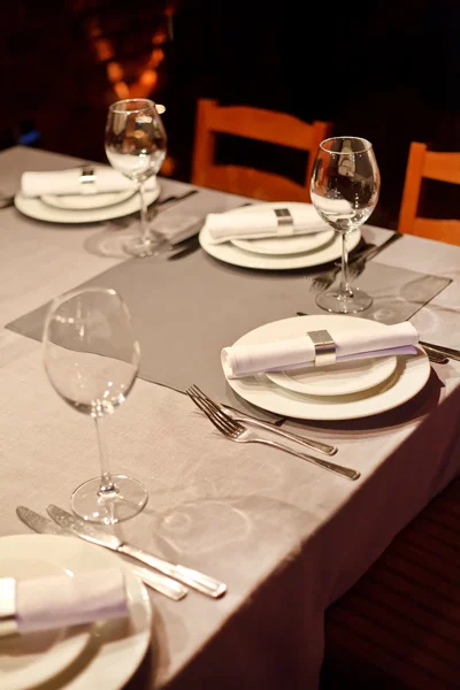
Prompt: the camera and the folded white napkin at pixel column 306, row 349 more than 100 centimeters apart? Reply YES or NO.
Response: YES.

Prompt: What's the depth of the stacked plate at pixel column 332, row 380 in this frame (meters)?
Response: Approx. 1.427 meters.

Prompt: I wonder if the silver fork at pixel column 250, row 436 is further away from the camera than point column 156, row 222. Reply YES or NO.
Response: NO.

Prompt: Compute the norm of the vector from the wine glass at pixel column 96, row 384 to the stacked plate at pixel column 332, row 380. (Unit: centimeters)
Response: Approx. 31.2 centimeters.

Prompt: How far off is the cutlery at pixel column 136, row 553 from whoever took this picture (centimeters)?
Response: Approx. 122.8 centimeters.

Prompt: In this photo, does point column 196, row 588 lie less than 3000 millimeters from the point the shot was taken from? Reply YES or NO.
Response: YES.

